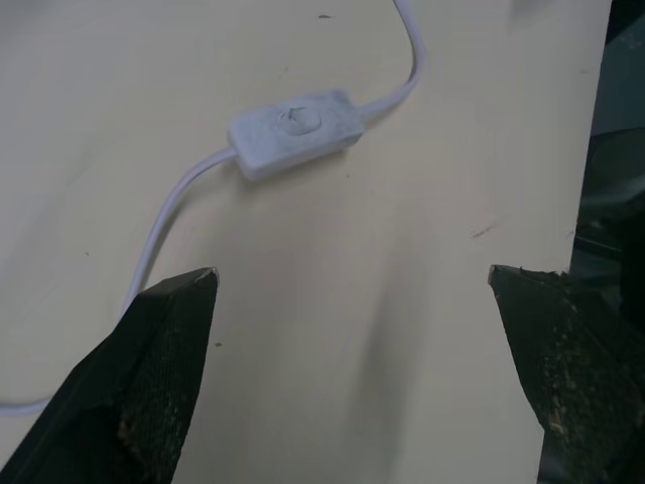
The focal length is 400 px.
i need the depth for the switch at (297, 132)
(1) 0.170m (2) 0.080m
(1)
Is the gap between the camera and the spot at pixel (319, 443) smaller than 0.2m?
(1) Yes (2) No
(1)
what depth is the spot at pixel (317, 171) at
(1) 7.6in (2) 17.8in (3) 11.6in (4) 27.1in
(1)
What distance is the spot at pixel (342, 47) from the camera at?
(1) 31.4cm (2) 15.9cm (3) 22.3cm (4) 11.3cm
(3)
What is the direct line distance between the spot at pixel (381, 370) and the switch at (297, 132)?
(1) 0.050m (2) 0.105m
(2)
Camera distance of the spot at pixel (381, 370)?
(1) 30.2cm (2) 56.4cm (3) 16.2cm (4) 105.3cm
(3)
